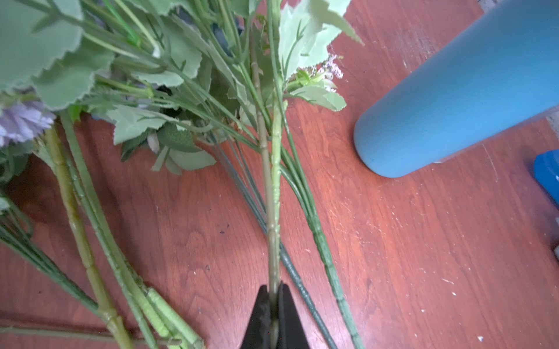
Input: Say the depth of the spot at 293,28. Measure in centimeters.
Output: The spot at 293,28 sits about 10.1 centimeters away.
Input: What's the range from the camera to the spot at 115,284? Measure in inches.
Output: The spot at 115,284 sits about 6.7 inches away.
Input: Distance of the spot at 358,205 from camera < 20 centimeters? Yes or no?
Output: No.
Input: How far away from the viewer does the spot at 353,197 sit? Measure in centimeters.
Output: The spot at 353,197 sits about 25.7 centimeters away.
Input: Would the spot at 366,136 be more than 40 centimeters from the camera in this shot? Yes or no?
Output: No.
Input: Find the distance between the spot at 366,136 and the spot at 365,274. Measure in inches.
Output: approx 6.3 inches
